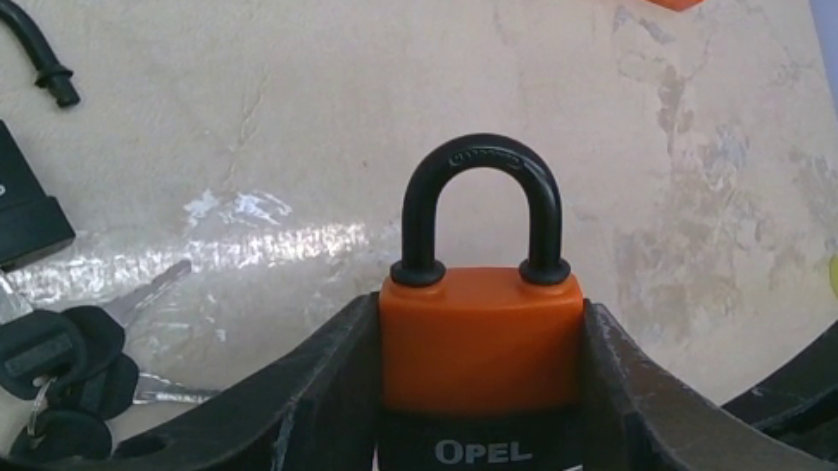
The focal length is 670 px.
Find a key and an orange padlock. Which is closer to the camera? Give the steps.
Key: pixel (68, 433), depth ~ 23.3 cm
Orange padlock: pixel (478, 340), depth ~ 13.2 cm
Compare the depths: 13.2 < 23.3
Closer to the camera: orange padlock
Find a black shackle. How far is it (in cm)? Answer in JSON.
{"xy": [494, 150], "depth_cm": 12.9}
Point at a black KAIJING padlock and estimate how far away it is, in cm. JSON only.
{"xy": [11, 223], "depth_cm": 21.9}
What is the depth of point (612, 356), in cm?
10.9
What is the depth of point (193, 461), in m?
0.07
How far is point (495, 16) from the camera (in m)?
0.41
